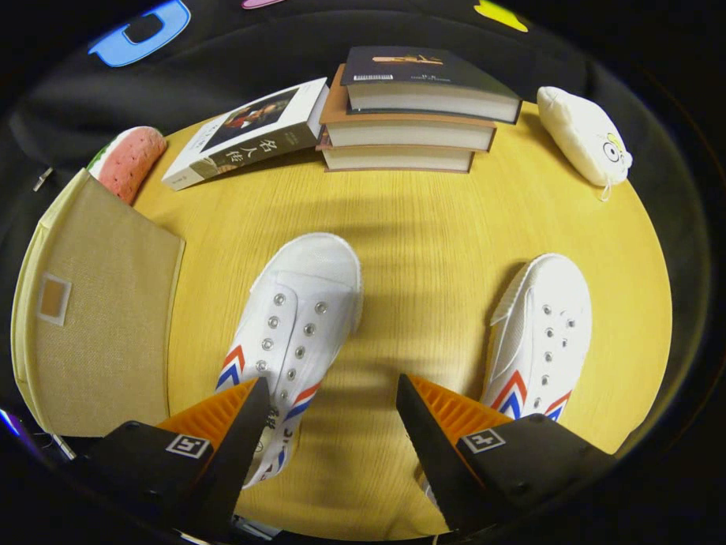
Find how much deeper the spot at pixel (518, 257) is than the spot at pixel (522, 335) in this image. Use inches.
2.8
Do you think the spot at pixel (403, 214) or the spot at pixel (555, 311) is closer to the camera?
spot at pixel (555, 311)
Give the depth of the spot at pixel (325, 95) relative to the camera. Use inches.
10.3
For this image, determine the depth of the round wooden table at (422, 222). Use inches.
9.5
How far is the spot at pixel (360, 163) from where the picture was taken, in inches?
10.8
what is distance of the spot at pixel (137, 387) to the camera
Use inches.
6.0
